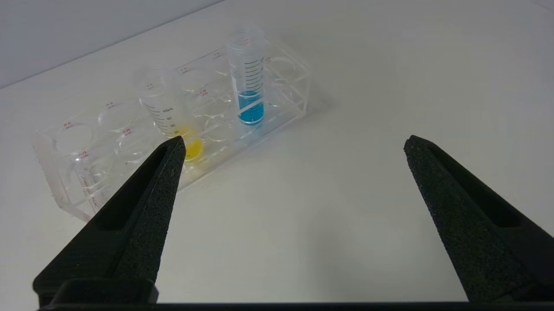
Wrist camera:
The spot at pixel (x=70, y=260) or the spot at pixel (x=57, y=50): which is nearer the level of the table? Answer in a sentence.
It's the spot at pixel (x=57, y=50).

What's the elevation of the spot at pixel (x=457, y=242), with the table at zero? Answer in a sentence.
Its height is 182 mm.

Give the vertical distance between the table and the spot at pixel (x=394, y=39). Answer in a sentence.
Its height is 0 mm.

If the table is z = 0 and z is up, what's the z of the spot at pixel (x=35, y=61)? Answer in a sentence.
It's 18 mm up.

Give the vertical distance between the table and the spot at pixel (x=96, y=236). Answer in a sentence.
It's 195 mm up.

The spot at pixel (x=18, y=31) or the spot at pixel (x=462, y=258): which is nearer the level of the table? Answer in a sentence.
The spot at pixel (x=18, y=31) is lower.

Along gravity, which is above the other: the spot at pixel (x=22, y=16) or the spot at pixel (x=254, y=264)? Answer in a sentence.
The spot at pixel (x=22, y=16) is higher.

